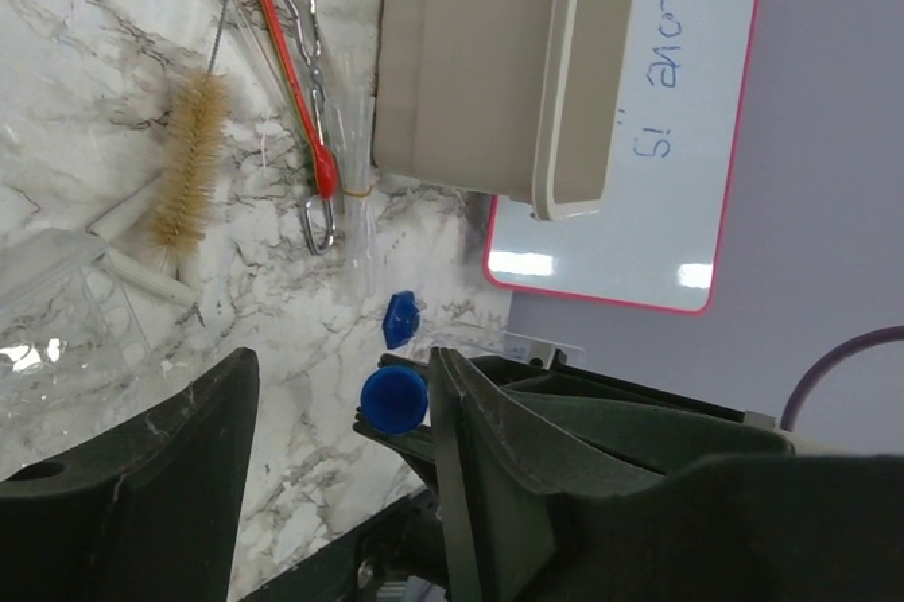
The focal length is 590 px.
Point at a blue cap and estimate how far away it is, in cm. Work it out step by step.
Position in the image: (395, 392)
Opposite edges: (394, 366), (394, 434)
Apparent span = 434 − 366 = 68 px
Actual span ≈ 1.9 cm
Depth = focal length × actual span ÷ apparent span = 590 × 1.9 ÷ 68 = 16.5 cm
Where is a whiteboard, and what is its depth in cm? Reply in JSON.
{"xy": [628, 252], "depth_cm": 67.1}
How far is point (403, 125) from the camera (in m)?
0.424
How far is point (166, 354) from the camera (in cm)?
31.0
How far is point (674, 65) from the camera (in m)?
0.668
